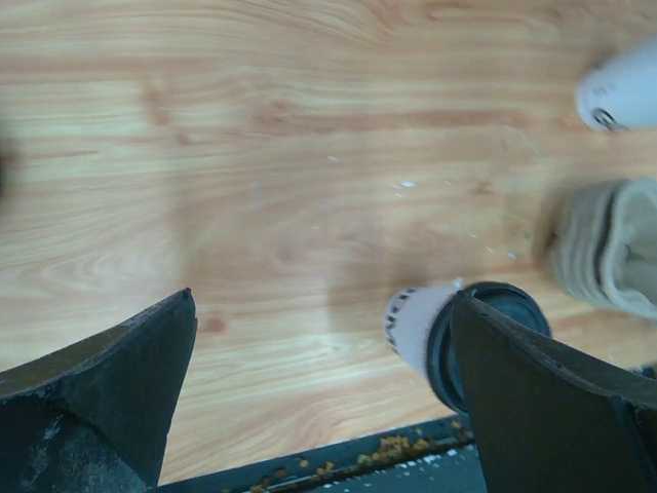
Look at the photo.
Distance, the point at (187, 42) to the point at (348, 267)?
1. 21.2 cm
2. 31.4 cm
3. 14.3 cm
4. 46.4 cm
-> 1
What's the depth of the point at (348, 267) in this frame?
1. 54.3 cm
2. 79.6 cm
3. 25.3 cm
4. 37.1 cm
-> 4
depth from camera for the point at (541, 76)
1. 23.7 cm
2. 42.2 cm
3. 75.2 cm
4. 133.8 cm
-> 2
I want to know how far the point at (580, 259) is from the camera.
1. 16.4 cm
2. 170.2 cm
3. 35.8 cm
4. 78.1 cm
-> 3
